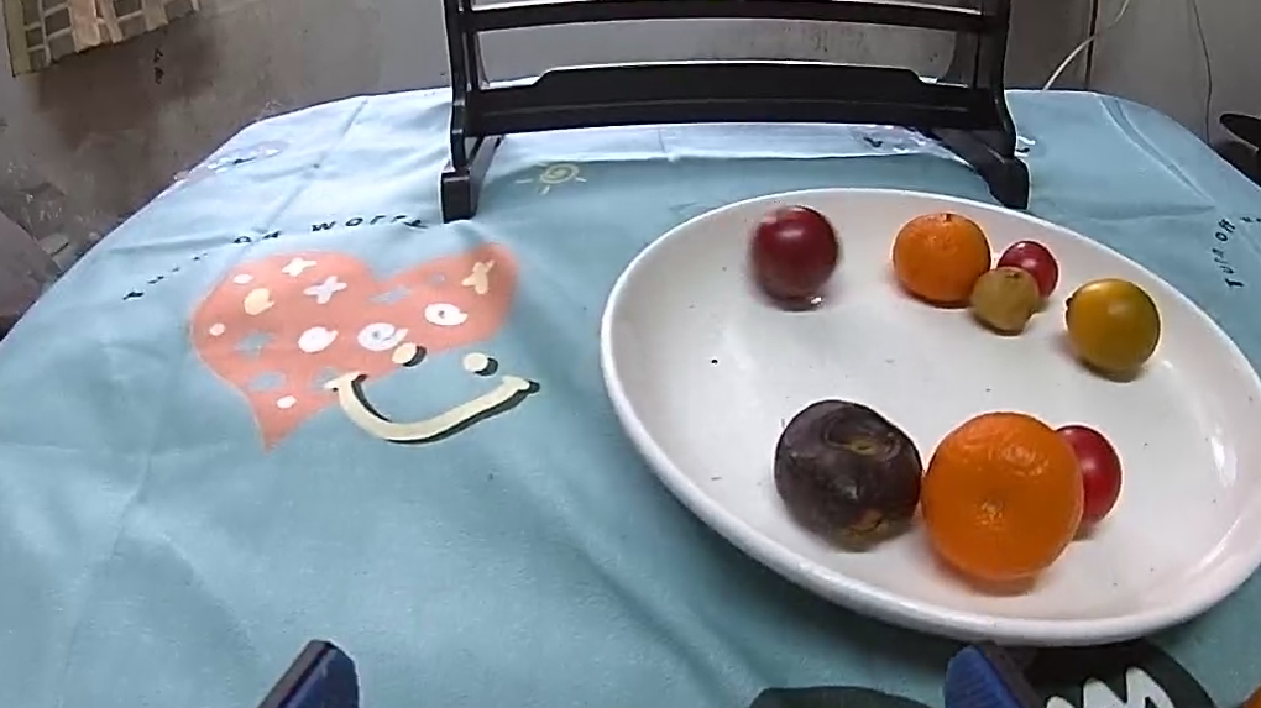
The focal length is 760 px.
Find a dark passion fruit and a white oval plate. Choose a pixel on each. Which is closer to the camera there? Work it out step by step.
Dark passion fruit: at (843, 466), depth ~ 20.6 cm
White oval plate: at (706, 371), depth ~ 28.1 cm
Compare the depths: 20.6 < 28.1
Closer to the camera: dark passion fruit
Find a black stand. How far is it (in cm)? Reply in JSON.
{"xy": [967, 114], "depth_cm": 45.7}
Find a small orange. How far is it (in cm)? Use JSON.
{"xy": [1002, 482], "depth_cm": 18.1}
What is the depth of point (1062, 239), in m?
0.318
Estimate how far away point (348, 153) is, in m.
0.503
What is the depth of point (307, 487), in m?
0.240
